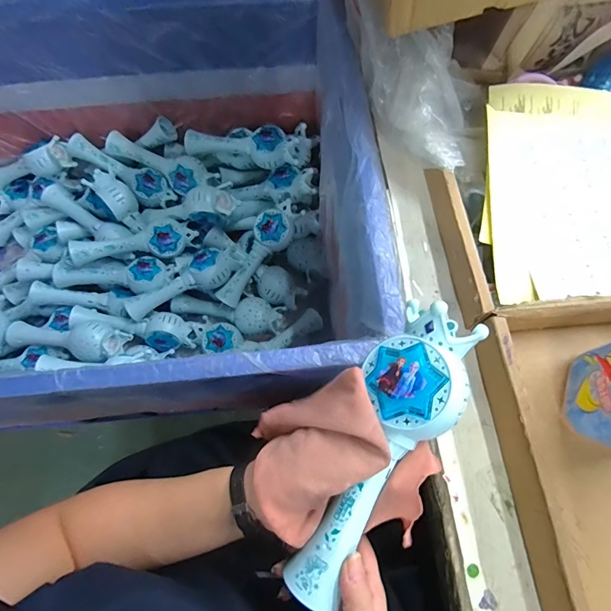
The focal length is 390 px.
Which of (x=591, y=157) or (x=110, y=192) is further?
(x=110, y=192)

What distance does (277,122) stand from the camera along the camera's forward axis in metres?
0.815

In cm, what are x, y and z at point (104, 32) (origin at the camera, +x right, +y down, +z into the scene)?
(-33.0, -44.9, 64.5)

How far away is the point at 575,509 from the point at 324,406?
258 mm

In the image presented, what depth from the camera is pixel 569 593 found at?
0.964 feet

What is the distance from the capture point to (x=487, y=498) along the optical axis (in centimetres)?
36.4

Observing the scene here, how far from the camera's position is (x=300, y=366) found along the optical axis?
0.387 m

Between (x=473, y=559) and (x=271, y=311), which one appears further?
(x=271, y=311)

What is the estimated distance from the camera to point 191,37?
0.657 meters

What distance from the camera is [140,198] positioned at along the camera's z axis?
2.640 ft

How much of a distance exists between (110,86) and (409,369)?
2.518 ft

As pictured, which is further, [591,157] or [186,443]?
[186,443]

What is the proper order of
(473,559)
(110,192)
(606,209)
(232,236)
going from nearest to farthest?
(473,559)
(606,209)
(110,192)
(232,236)

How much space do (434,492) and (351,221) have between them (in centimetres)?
31.4

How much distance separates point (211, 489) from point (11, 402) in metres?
0.249

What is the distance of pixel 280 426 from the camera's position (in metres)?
0.343

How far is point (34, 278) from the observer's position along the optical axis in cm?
77.9

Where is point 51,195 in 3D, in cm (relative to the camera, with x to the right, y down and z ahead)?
(-51.2, -22.2, 79.1)

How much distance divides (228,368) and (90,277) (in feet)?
1.776

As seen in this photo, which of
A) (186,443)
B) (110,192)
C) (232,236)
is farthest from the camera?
(232,236)

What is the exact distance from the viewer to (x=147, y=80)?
722 mm

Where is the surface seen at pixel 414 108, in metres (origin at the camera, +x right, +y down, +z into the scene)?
(0.120, -0.217, 0.432)

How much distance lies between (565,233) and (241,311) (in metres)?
0.549
